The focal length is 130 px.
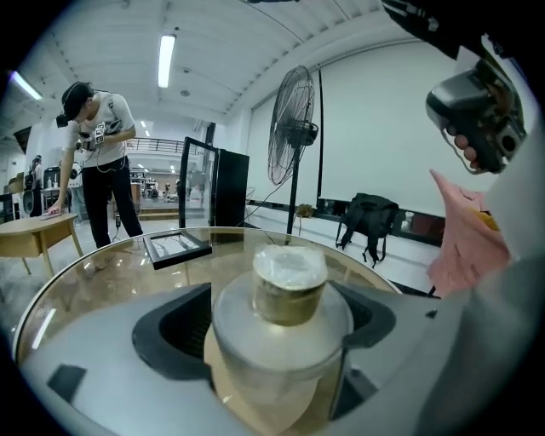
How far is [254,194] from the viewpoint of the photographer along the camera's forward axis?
255.2 cm

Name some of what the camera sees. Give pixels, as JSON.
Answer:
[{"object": "wooden table", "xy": [33, 227]}, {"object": "person", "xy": [100, 153]}]

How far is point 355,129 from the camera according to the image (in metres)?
1.03

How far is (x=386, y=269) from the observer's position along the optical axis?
0.75m

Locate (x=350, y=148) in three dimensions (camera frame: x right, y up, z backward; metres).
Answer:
(0.807, 0.727, -1.116)

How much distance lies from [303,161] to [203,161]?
120.6cm

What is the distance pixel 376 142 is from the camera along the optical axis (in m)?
0.90

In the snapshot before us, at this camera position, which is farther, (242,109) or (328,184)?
(242,109)

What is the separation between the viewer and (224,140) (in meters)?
3.26

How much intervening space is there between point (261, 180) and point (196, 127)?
793.8cm

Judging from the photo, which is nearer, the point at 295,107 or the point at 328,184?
the point at 295,107

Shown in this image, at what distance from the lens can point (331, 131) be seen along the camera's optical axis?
1.24 metres

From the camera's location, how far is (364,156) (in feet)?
3.33

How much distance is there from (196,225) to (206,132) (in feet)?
27.93

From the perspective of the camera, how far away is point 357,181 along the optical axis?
3.653ft

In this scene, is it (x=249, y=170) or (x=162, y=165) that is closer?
(x=249, y=170)

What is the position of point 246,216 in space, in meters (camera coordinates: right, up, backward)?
(-0.463, 0.033, -2.258)

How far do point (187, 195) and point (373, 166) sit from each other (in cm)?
173.6
